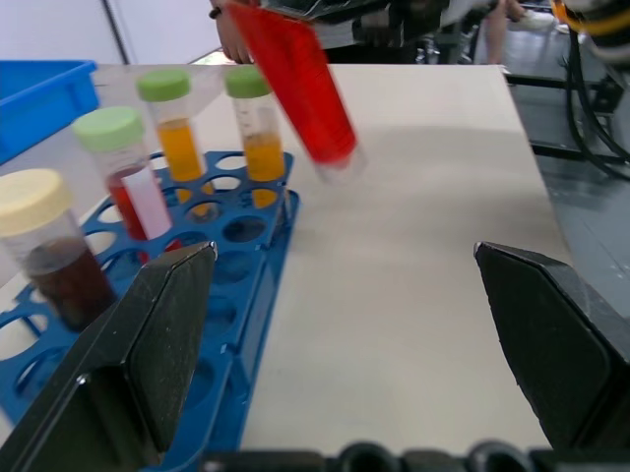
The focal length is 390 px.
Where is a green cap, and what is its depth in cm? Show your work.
Pixel: (112, 128)
Edges: (79, 139), (141, 118)
Size in the image = √((141 − 79)² + (139 − 118)²) = 65 px
True size ≈ 3.3 cm
Distance from the camera = focal length × true size / size in the image = 390 × 3.3 / 65 = 19.8 cm
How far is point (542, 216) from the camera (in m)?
0.305
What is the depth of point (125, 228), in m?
0.246
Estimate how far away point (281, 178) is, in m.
0.293
